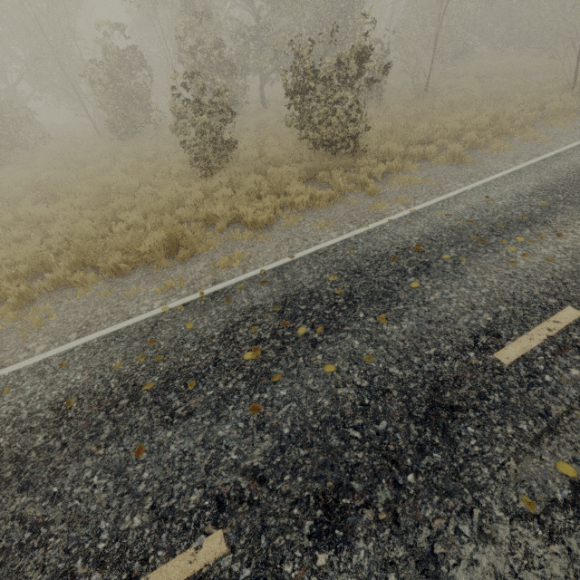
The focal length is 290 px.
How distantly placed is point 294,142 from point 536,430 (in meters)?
12.0

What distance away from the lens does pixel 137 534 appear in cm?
262

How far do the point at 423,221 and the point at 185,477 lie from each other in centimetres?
612

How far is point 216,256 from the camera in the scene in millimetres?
6543

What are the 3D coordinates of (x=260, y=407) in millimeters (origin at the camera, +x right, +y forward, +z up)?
(-344, 3383, -1369)

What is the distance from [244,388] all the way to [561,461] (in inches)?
126

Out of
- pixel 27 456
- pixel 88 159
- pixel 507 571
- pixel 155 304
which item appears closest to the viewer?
pixel 507 571

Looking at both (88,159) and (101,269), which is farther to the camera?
(88,159)

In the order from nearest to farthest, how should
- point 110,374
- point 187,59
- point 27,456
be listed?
point 27,456, point 110,374, point 187,59

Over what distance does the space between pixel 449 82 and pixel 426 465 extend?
22353mm

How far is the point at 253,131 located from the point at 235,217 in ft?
30.6

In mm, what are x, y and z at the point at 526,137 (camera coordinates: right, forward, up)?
(7834, 9586, 5048)

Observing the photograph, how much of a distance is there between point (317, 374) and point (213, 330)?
5.98 feet

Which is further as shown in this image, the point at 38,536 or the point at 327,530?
the point at 38,536

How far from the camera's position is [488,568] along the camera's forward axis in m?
2.20

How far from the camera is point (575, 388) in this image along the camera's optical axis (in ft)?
10.2

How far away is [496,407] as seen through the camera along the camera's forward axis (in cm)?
307

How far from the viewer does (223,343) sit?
14.0ft

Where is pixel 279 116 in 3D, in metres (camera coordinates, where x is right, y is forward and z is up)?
(-0.61, 16.84, 10.08)

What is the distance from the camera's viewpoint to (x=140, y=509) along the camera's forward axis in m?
2.76

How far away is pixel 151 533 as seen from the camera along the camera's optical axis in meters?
2.61

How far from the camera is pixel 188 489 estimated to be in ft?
9.32

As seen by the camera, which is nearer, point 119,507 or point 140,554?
point 140,554
